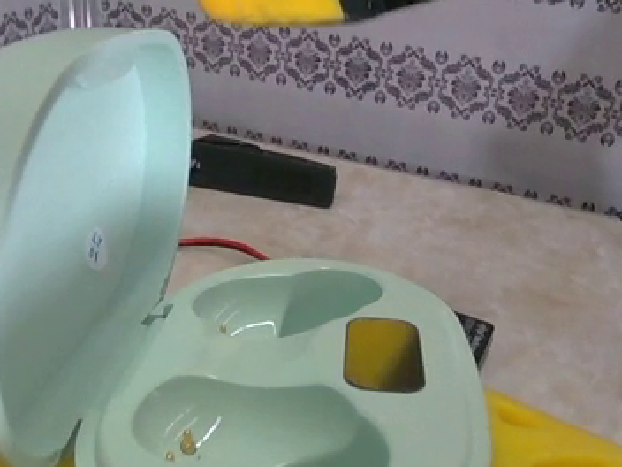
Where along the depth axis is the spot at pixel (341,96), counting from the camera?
0.79 meters
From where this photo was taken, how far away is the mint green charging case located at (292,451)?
0.07 meters
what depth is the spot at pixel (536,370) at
0.46 meters
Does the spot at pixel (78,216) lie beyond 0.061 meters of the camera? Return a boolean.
True
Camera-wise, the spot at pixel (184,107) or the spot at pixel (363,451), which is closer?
The spot at pixel (363,451)
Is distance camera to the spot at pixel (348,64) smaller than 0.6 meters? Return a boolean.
False
